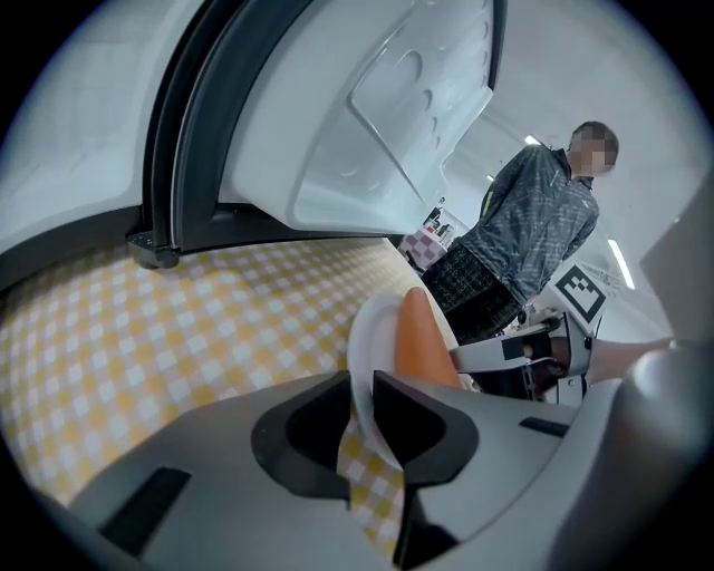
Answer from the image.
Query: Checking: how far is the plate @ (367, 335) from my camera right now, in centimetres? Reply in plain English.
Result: The distance between the lens and the plate @ (367, 335) is 14 cm.
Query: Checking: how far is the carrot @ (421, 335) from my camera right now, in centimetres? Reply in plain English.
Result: The distance between the lens and the carrot @ (421, 335) is 13 cm.
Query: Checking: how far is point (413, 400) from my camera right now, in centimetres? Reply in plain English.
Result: The distance between the lens and point (413, 400) is 7 cm.
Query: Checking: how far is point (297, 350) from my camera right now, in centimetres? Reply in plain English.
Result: The distance between the lens and point (297, 350) is 11 cm.
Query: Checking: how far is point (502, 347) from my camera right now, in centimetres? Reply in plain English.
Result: The distance between the lens and point (502, 347) is 12 cm.
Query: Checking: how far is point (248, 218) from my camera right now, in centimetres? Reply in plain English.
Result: The distance between the lens and point (248, 218) is 10 cm.
